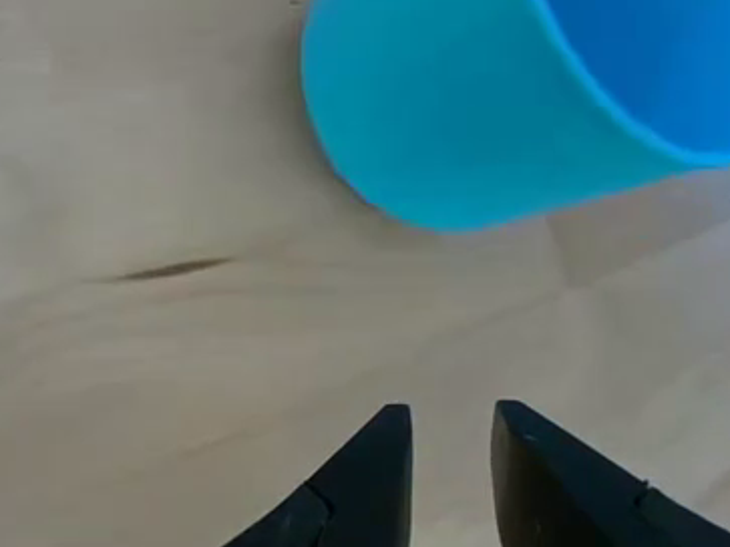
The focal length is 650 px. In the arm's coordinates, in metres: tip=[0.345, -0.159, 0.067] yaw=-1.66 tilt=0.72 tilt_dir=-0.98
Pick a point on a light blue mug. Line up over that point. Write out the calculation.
Light blue mug: pixel (537, 75)
Spot straight below the gripper: (263, 406)
Gap right in the image ≈ 0.012 m
Gap up in the image ≈ 0.059 m
Image right, in the arm's axes = (cos(yaw), sin(yaw)) = (cos(-1.66), sin(-1.66)) = (-0.089, -0.996)
Image up, in the arm's axes = (-sin(yaw), cos(yaw)) = (0.996, -0.089)
Move = gap right × image right + gap up × image up = 0.012 × (-0.089, -0.996) + 0.059 × (0.996, -0.089) = (0.058, -0.017) m
New position = tip + move = (0.345, -0.159) + (0.058, -0.017) = (0.403, -0.176) m
Distance to move = √(0.058² + (-0.017)²) = 0.060 m
Lined up before the move (within 0.02 m)? 0.060 ≥ 0.02, so no
